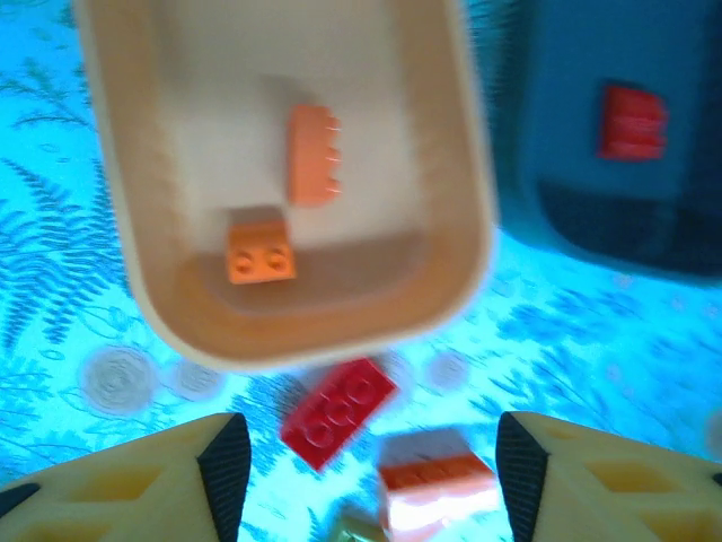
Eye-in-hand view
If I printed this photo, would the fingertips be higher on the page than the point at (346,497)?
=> Yes.
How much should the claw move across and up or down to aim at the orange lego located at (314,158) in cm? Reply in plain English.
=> 2.8 centimeters to the left and 2.6 centimeters up in the gripper's frame.
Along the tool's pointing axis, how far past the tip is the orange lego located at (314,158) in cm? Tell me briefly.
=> 15.5 centimeters along the approach axis.
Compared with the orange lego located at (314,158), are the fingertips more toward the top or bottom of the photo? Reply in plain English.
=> The fingertips are closer to the bottom edge than the orange lego located at (314,158).
